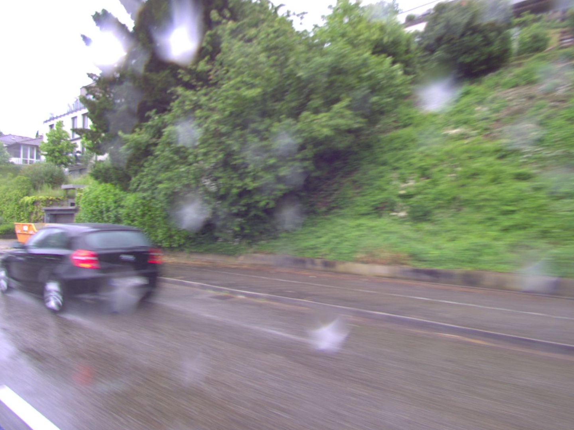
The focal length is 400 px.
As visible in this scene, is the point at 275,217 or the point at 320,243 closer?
the point at 320,243

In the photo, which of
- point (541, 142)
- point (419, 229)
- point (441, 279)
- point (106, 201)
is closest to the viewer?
point (441, 279)

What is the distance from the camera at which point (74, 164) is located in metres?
40.9

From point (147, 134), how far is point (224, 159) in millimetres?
5617

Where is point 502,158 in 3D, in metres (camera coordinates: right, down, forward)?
(6.77, -1.72, 12.51)

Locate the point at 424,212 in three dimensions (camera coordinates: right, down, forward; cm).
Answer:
(391, -8, 1136)

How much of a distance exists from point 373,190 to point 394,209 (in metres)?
1.47

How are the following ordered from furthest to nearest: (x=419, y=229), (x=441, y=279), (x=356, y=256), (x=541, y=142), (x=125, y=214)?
(x=125, y=214) → (x=541, y=142) → (x=419, y=229) → (x=356, y=256) → (x=441, y=279)

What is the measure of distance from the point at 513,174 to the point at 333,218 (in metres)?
5.37

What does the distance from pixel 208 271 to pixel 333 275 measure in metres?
3.79

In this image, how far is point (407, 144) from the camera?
50.1 ft

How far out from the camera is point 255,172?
11318 millimetres

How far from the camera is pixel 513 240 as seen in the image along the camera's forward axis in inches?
364

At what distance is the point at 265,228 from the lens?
12.5m

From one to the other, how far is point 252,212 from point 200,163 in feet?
7.86

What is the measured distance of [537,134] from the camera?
1236 cm

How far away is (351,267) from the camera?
1001cm

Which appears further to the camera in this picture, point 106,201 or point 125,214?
point 106,201

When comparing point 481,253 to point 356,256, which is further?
point 356,256

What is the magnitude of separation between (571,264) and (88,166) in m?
38.3

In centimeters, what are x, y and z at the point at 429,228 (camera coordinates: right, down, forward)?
(387, 35, 1086)

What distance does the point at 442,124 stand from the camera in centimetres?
1547

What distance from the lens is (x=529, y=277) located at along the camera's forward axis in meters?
7.47
